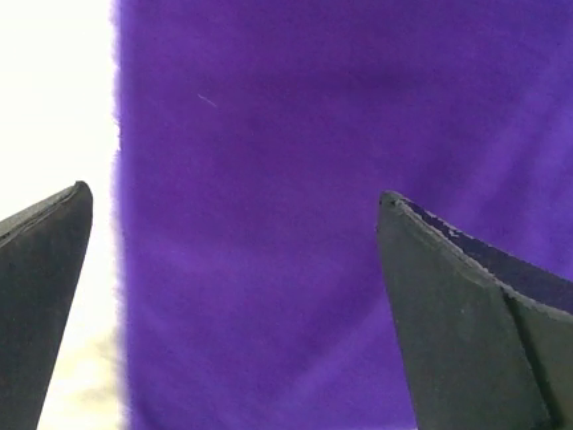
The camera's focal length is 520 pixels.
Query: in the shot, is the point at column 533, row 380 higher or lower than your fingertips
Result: lower
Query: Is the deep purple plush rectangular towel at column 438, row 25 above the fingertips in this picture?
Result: yes
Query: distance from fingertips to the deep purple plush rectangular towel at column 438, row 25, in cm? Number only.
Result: 15.4
